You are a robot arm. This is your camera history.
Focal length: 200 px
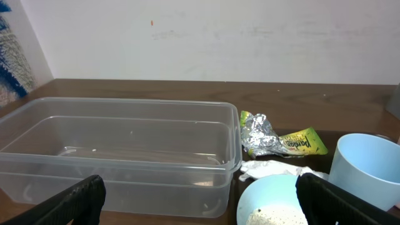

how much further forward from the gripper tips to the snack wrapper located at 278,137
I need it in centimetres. 22.3
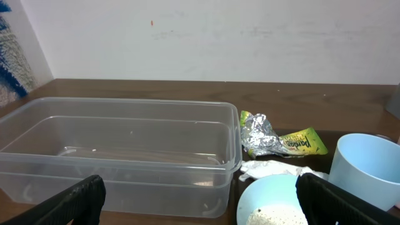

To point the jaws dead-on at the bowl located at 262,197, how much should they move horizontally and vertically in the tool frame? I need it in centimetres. right 7.4, down 12.5
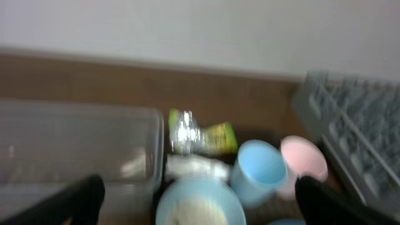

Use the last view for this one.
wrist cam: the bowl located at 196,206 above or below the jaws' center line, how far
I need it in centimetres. down 19.1
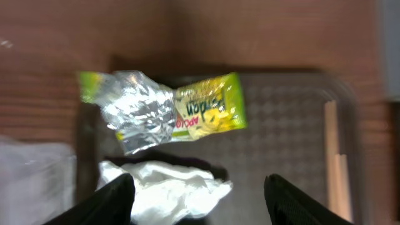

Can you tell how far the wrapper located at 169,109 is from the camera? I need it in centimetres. 19.4
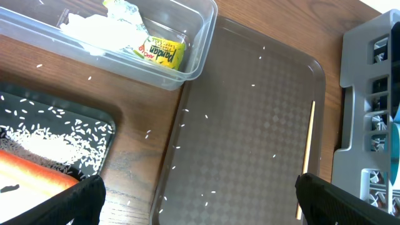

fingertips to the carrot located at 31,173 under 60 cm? Yes
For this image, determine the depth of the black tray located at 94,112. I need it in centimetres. 30.0
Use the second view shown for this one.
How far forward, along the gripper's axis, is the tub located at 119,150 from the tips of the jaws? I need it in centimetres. 22.2
